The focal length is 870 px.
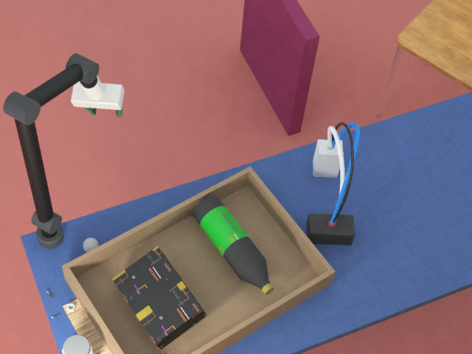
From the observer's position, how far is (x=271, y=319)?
2.302 metres

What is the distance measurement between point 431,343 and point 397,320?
140mm

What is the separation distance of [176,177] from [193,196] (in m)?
0.980

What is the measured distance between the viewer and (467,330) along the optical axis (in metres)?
3.108

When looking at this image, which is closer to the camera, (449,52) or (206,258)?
(206,258)

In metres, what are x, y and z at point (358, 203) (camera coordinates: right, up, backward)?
(0.354, -0.078, -2.533)

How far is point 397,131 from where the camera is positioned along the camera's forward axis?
2.690 metres

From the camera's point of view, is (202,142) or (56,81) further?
(202,142)

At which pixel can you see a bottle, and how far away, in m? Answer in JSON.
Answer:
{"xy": [233, 243], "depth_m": 2.333}

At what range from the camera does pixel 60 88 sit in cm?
201.0

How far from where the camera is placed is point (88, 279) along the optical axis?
2341 millimetres

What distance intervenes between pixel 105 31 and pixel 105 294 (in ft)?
5.806

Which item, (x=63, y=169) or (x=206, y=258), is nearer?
(x=206, y=258)

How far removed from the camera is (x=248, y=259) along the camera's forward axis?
2.306m

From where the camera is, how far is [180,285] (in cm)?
224.1

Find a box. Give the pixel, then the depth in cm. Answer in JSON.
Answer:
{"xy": [159, 298], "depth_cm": 223.8}

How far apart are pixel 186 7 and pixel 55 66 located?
66.1 cm

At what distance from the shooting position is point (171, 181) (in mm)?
3385

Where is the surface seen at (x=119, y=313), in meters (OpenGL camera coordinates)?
(-0.307, -0.359, -2.292)
